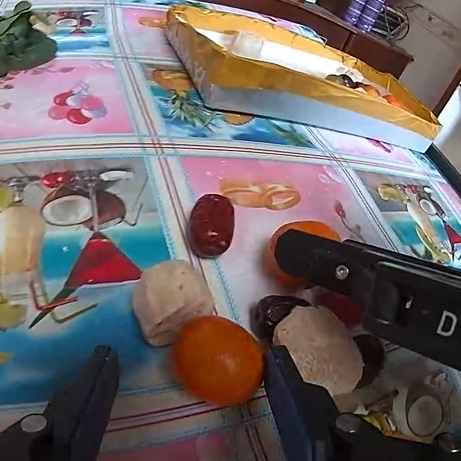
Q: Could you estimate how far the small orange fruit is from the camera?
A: about 10.7 cm
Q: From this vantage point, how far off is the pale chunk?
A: about 12.1 cm
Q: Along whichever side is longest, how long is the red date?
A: about 3.1 cm
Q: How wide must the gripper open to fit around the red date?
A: about 2.2 cm
